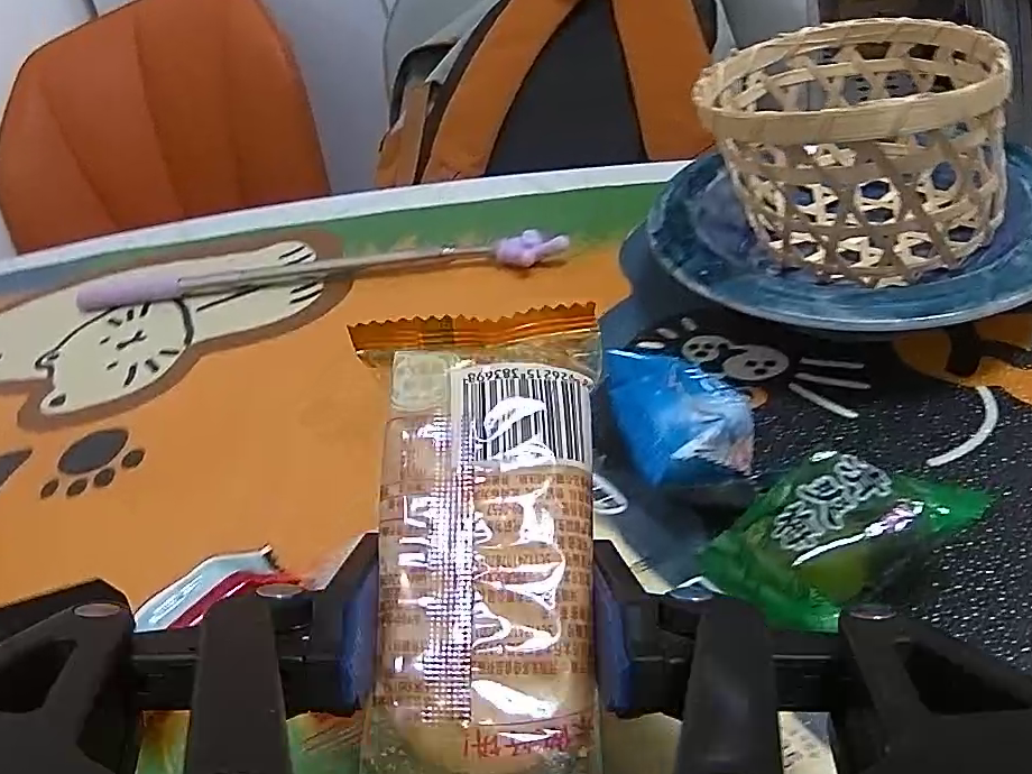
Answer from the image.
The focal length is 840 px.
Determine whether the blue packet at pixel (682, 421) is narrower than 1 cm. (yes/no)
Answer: no
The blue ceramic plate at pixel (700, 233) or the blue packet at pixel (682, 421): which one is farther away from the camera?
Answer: blue ceramic plate
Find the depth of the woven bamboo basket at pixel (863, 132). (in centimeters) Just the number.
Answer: 21.2
